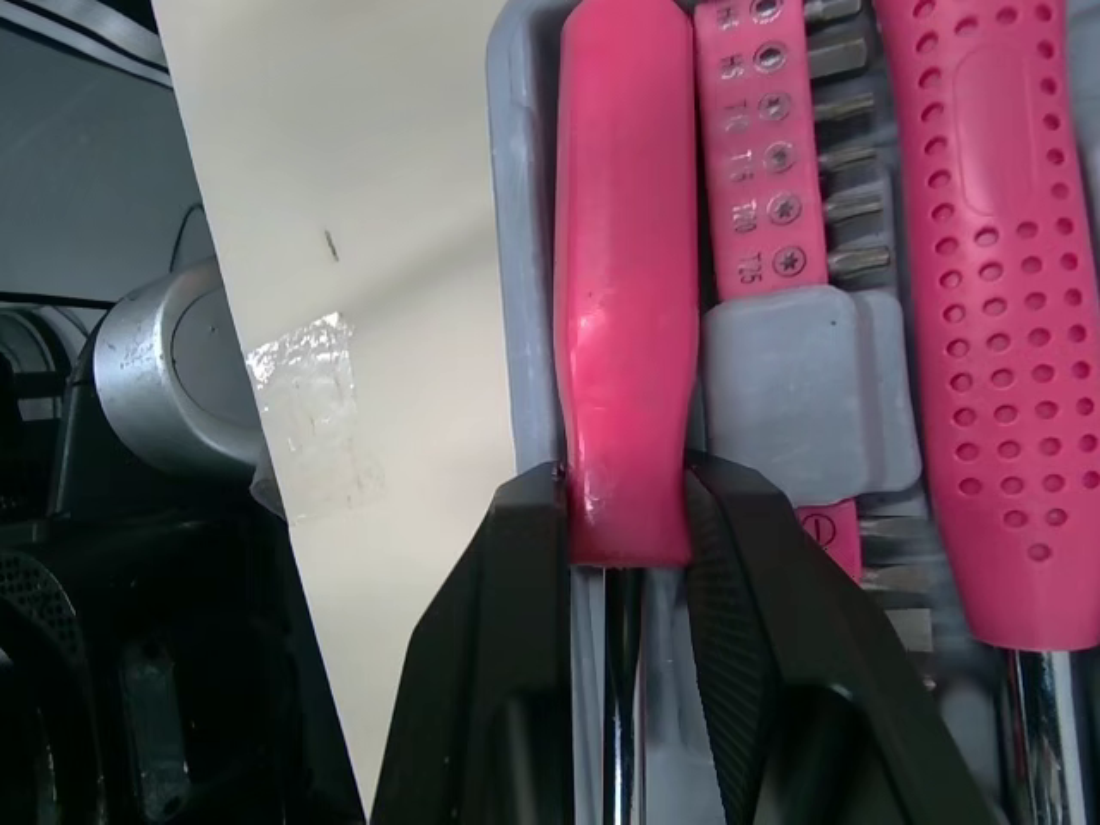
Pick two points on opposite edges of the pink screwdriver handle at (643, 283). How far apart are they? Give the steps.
Actual size ~ 1.9 cm
Endpoints: (556, 283), (696, 283)
Size in pixels = 696 - 556 = 140 px
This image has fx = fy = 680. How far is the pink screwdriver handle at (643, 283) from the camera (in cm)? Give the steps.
Distance from the camera = focal length * actual size / size in pixels = 680 * 1.9 / 140 = 9.2 cm
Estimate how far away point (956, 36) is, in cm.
8.8
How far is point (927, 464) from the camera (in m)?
0.094
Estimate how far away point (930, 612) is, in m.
0.095
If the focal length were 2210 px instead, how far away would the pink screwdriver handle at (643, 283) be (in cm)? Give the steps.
Distance from the camera = focal length * actual size / size in pixels = 2210 * 1.9 / 140 = 30.0 cm
